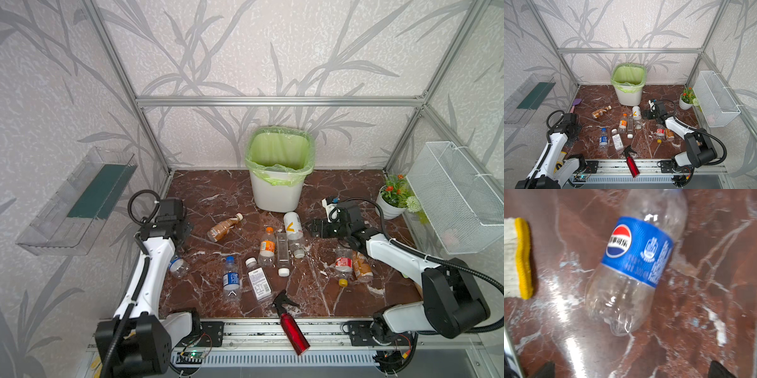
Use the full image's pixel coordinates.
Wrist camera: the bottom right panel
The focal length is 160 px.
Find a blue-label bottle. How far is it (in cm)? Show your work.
Location: (638, 249)
Edges: (614, 227), (671, 252)
Apparent span = √((671 − 614)² + (252 − 227)²) = 62 px
Actual span ≈ 6.0 cm
Distance = focal length × actual span ÷ apparent span = 160 × 6.0 ÷ 62 = 15.5 cm
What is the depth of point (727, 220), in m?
0.194
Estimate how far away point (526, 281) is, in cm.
16.2
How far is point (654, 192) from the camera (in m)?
0.147
